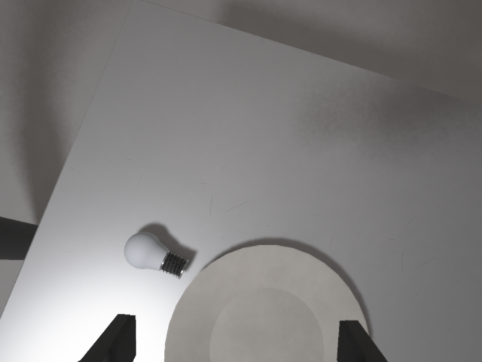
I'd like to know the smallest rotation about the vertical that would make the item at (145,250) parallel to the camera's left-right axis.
24°
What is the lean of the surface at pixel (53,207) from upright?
90°
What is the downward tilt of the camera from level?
76°
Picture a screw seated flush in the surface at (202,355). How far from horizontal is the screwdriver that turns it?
72°
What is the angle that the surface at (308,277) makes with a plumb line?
68°
